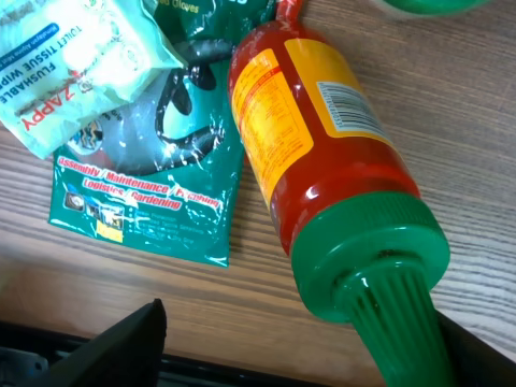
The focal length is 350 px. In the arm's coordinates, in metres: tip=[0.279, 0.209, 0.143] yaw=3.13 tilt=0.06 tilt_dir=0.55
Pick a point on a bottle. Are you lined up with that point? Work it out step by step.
Bottle: pixel (361, 235)
Spot straight below the gripper: (301, 141)
Error right in the picture ~ 0.017 m
Error up in the picture ~ 0.027 m, ignoring height (the point only appears below the landing spot because of the viewpoint)
Picture right, in the arm's axes = (cos(yaw), sin(yaw)) = (cos(3.13), sin(3.13)) = (-1.000, 0.012)
Picture up, in the arm's axes = (-sin(yaw), cos(yaw)) = (-0.012, -1.000)
Move = error right * picture right + error up * picture up = 0.017 * (-1.000, 0.012) + 0.027 * (-0.012, -1.000) = (-0.017, -0.027) m
New position = tip + move = (0.279, 0.209) + (-0.017, -0.027) = (0.262, 0.182) m
Distance to move = sqrt((-0.017)**2 + (-0.027)**2) = 0.032 m
Lined up (within 0.02 m)? 0.032 >= 0.02, so no
